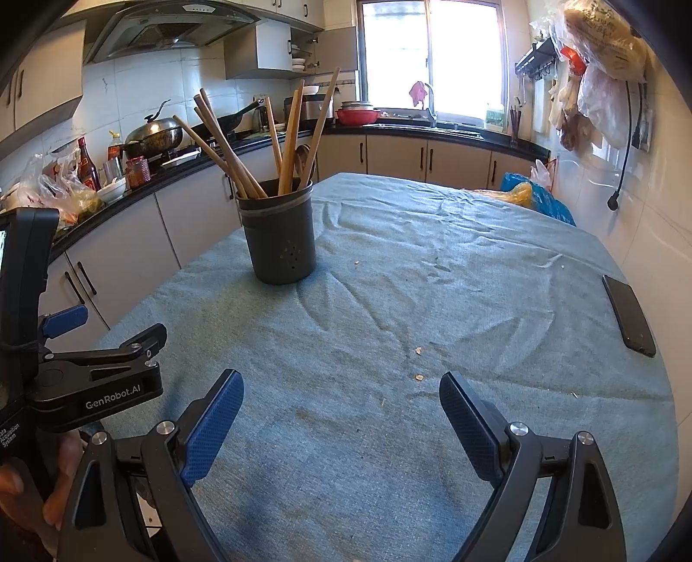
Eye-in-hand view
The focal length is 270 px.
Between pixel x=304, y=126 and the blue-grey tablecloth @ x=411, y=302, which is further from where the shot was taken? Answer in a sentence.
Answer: Pixel x=304, y=126 lies farther out.
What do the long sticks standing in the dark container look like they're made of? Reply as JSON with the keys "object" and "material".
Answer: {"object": "long sticks", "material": "wood"}
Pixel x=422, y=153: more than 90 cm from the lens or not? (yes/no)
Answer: Yes
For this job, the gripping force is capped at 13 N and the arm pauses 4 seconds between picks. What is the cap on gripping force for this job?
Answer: 13 N
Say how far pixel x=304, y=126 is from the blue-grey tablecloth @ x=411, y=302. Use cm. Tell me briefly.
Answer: Approximately 164.3 cm.
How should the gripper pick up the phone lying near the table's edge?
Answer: Grip it gently by its sides and lift it slowly, keeping it from sliding off the edge.
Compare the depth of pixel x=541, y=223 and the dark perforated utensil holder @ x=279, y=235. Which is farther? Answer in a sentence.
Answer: Pixel x=541, y=223, it's more distant.
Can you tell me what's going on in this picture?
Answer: A gripper labelled GenRobot.AI is held over a cloth-covered table in a kitchen, with a dark holder of wooden utensils and a phone on the table.
